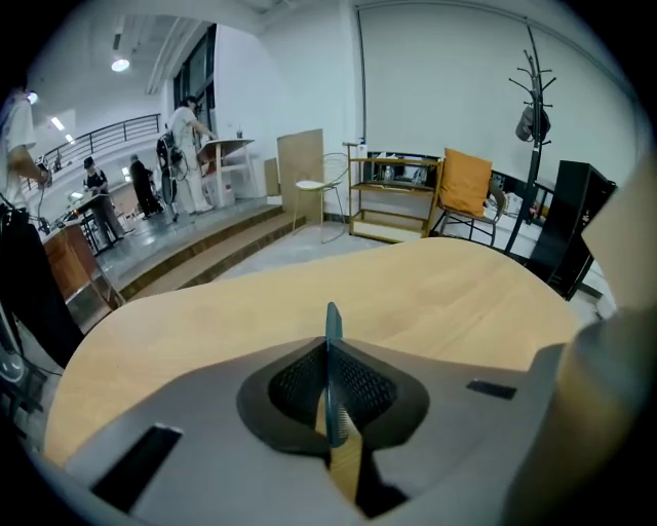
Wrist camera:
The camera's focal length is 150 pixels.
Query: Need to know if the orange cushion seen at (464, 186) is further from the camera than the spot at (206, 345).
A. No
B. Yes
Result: B. Yes
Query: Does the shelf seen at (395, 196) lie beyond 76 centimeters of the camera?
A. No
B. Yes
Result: B. Yes
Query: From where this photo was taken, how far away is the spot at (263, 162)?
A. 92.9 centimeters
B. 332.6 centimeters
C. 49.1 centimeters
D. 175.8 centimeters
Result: D. 175.8 centimeters
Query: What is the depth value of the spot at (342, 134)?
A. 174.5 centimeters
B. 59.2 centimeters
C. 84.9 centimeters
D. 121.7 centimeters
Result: D. 121.7 centimeters
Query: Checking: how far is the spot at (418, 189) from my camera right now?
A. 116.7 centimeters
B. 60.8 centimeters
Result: A. 116.7 centimeters
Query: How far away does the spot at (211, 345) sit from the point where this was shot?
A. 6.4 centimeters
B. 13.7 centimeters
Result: B. 13.7 centimeters
